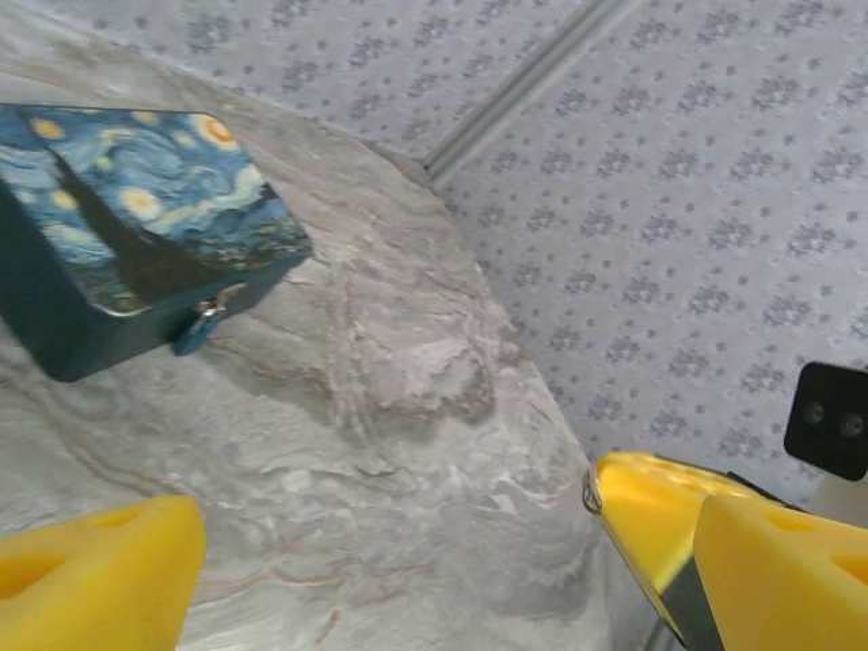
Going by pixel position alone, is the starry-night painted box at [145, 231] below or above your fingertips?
Above.
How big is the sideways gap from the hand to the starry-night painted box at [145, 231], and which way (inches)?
Left 6.5in.
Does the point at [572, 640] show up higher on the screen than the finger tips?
No.
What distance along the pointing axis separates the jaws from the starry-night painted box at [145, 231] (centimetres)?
Approximately 21.2cm.
